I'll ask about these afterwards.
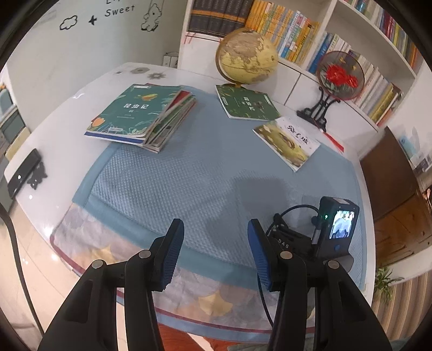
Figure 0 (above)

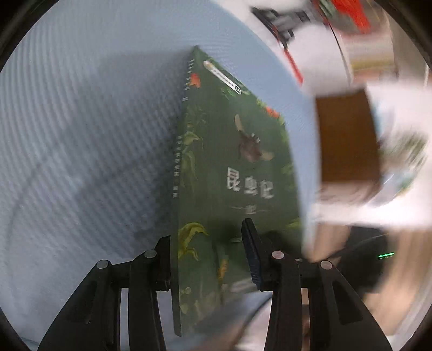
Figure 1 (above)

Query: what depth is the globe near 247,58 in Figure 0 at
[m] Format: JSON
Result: {"value_m": 0.359}
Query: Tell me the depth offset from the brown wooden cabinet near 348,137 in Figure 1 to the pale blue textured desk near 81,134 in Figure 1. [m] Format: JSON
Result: {"value_m": -0.351}
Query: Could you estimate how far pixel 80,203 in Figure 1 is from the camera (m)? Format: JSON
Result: {"value_m": 0.078}
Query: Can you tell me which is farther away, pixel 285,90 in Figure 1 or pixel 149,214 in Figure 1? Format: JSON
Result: {"value": "pixel 285,90 in Figure 1"}
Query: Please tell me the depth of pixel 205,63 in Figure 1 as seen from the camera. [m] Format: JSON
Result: {"value_m": 0.131}
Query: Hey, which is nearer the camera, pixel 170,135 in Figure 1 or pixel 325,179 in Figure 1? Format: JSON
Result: {"value": "pixel 170,135 in Figure 1"}
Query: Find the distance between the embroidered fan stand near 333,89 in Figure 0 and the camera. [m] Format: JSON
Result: {"value_m": 0.439}
